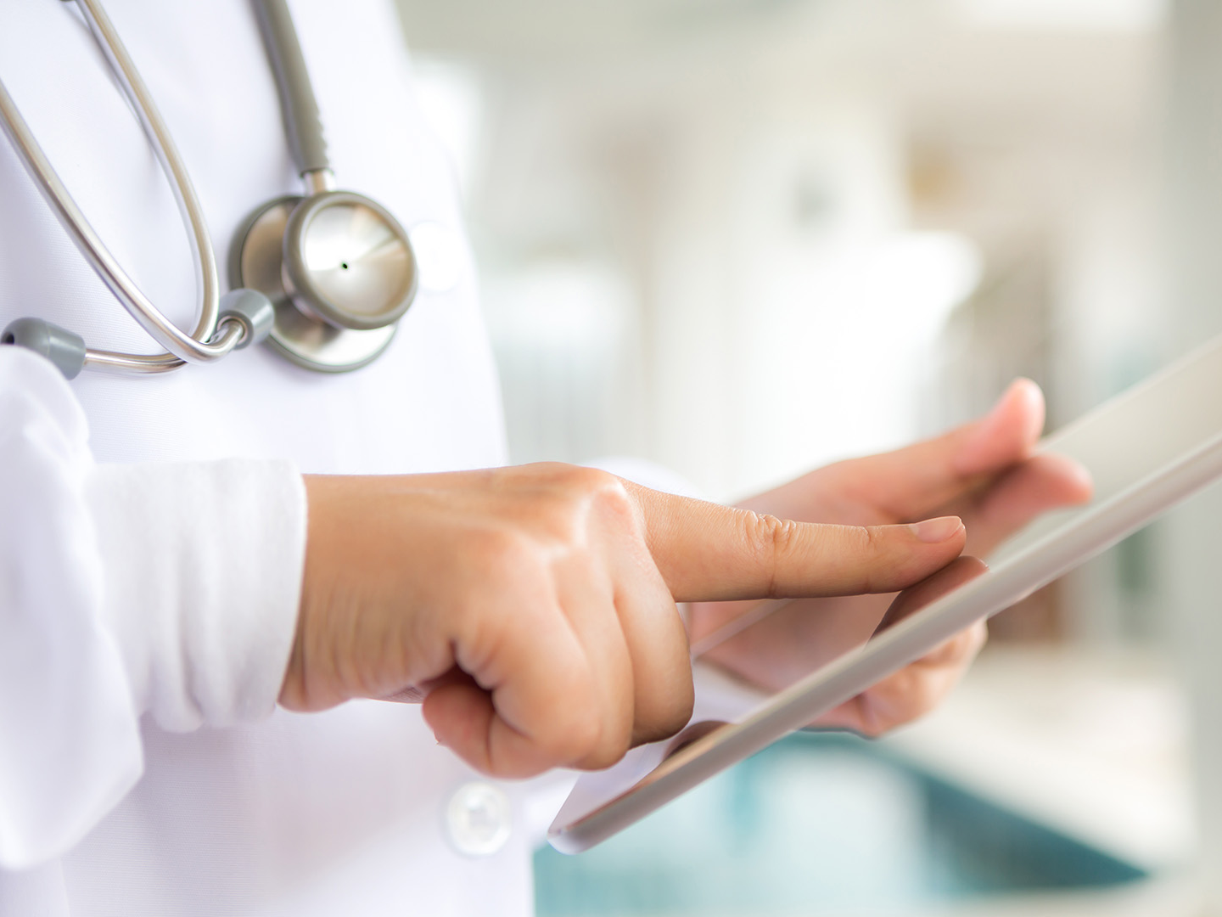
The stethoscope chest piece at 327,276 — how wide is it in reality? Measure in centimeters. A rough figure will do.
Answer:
Just about 4 cm.
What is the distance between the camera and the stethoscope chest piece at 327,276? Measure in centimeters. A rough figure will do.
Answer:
The depth is 29 cm.
